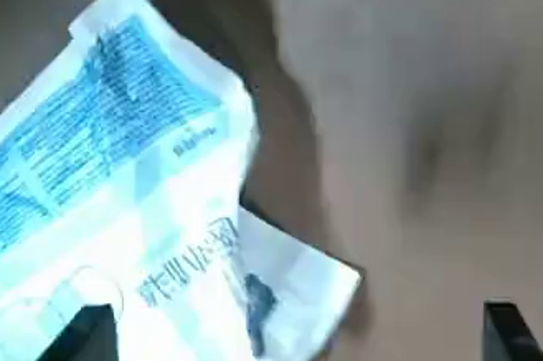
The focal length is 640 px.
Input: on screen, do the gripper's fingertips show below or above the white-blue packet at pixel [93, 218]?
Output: Below.
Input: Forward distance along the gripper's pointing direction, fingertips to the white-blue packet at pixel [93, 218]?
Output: 6.7 cm.
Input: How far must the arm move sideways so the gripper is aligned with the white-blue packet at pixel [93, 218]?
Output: Left 7.8 cm.
